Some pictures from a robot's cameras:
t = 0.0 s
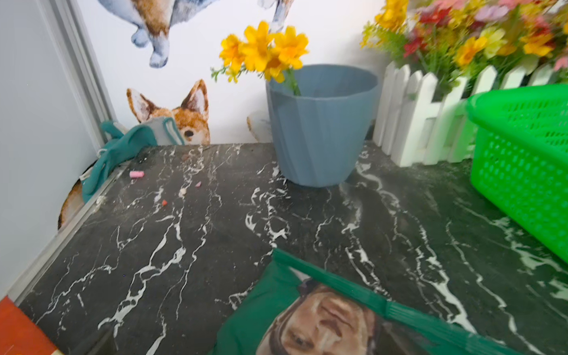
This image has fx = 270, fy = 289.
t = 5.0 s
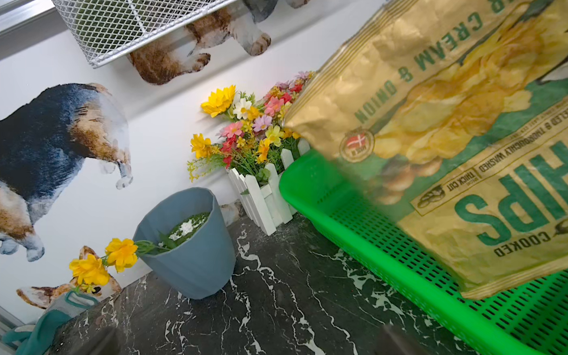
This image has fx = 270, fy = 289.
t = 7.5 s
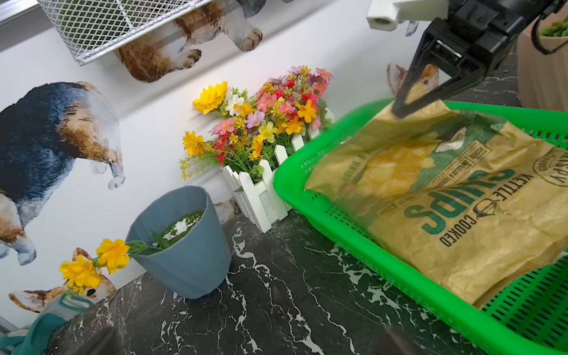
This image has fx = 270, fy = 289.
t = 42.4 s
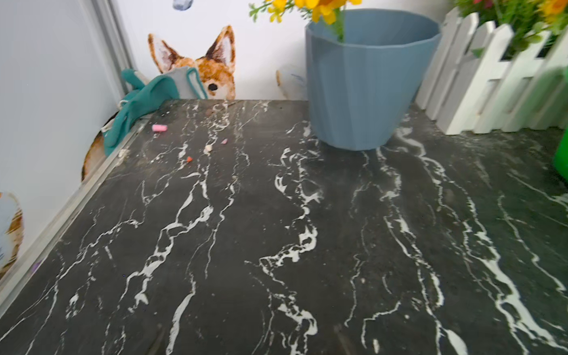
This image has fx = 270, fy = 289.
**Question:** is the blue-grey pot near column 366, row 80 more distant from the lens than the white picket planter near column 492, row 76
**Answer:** no

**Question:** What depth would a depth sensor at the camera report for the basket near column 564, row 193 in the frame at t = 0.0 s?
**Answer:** 0.265 m.

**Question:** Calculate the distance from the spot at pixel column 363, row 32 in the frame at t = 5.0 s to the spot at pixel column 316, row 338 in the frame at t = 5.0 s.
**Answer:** It's about 0.305 m.

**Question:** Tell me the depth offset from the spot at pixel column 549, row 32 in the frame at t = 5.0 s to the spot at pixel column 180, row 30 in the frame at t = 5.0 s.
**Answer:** The gap is 0.211 m.

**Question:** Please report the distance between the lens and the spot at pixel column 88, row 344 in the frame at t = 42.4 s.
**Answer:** The camera is 0.179 m from the spot at pixel column 88, row 344 in the frame at t = 42.4 s.

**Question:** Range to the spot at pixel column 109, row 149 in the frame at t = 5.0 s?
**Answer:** Close to 0.415 m.

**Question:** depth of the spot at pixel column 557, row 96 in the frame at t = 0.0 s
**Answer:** It's about 0.370 m away.

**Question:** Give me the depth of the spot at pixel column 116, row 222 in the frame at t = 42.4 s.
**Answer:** It's about 0.261 m away.

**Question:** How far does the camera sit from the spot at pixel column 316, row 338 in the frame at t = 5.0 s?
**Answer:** Estimated at 0.327 m.

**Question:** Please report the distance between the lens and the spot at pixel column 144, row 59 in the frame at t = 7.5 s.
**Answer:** I'd say 0.397 m.

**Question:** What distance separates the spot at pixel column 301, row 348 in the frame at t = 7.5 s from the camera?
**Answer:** Depth: 0.315 m.

